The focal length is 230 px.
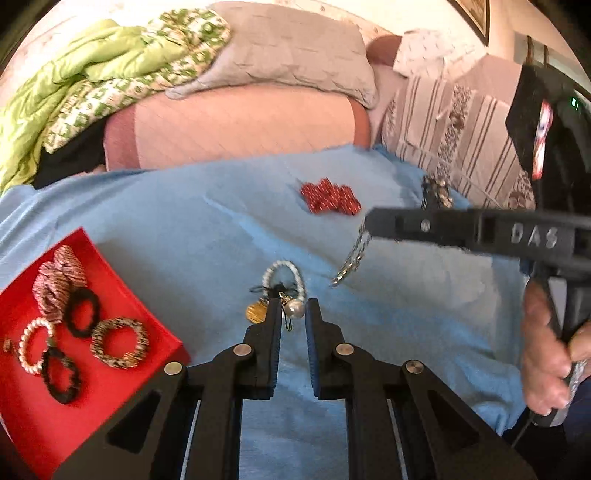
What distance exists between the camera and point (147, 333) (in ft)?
0.53

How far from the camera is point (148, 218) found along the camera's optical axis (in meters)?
0.29

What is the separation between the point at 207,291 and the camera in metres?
0.22

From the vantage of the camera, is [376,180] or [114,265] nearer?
[114,265]

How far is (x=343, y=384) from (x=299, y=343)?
13.2 cm

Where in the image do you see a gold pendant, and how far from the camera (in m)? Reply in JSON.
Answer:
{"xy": [256, 312], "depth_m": 0.208}

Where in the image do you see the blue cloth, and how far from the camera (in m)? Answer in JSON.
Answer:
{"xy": [207, 243], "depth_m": 0.271}

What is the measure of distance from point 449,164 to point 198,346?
2.328ft

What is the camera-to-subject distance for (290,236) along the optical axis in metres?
0.30

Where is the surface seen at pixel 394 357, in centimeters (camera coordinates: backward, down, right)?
(-18.5, 10.6, 9.7)

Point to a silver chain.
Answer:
[351, 260]

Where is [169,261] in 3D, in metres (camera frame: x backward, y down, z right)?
(-0.239, 0.017, -0.147)

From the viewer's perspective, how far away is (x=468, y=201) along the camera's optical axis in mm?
486

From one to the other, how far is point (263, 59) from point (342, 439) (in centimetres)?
70.7

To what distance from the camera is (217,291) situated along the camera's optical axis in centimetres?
22.2

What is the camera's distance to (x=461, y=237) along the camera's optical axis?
0.08 metres

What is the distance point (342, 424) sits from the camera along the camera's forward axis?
0.437 ft

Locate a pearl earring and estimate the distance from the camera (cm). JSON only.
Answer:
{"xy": [294, 307], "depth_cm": 12.6}

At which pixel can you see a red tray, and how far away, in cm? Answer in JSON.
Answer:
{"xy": [121, 373], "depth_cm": 12.9}

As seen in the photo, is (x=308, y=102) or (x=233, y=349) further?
(x=308, y=102)

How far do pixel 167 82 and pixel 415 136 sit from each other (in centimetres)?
71.4

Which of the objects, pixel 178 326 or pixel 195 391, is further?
pixel 178 326
